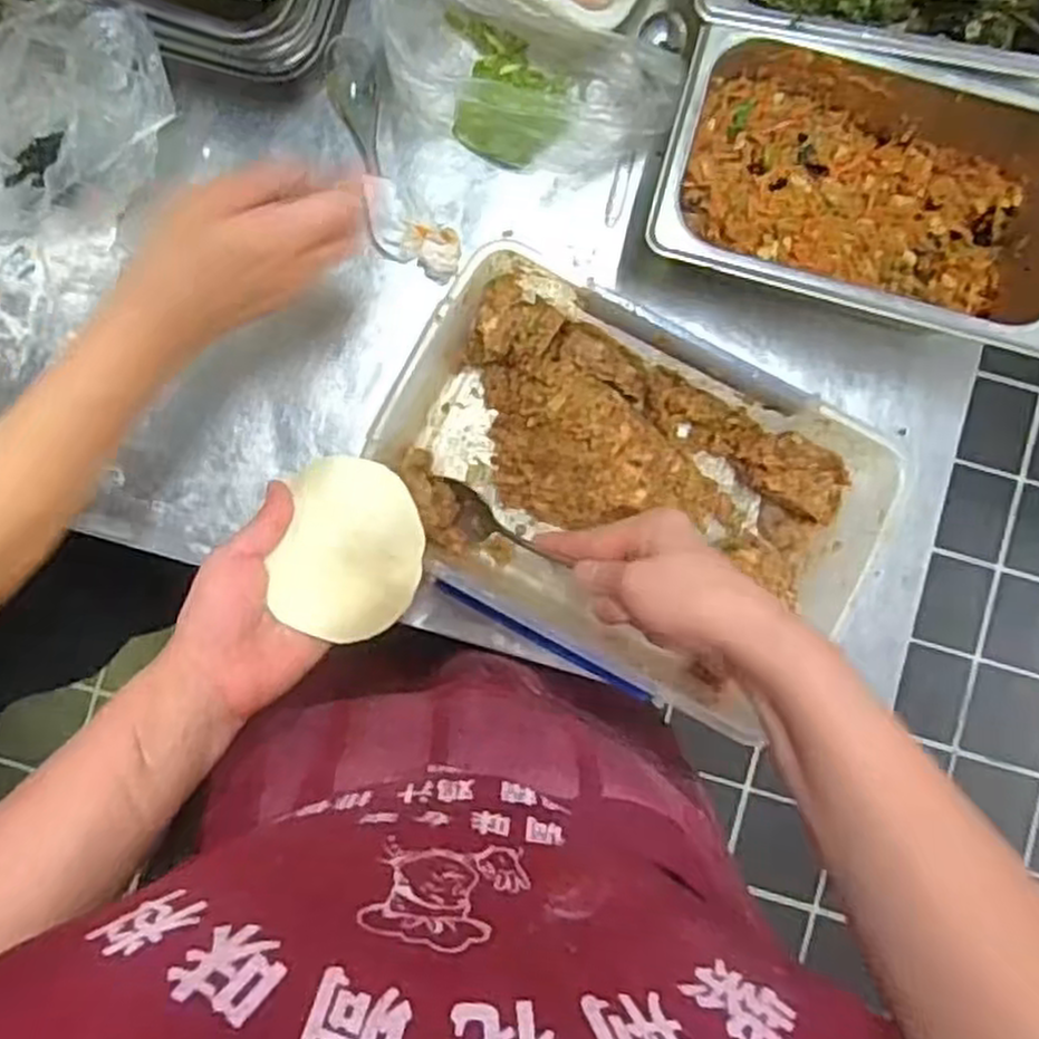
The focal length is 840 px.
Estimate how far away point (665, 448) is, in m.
0.514
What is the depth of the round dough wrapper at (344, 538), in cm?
48.7
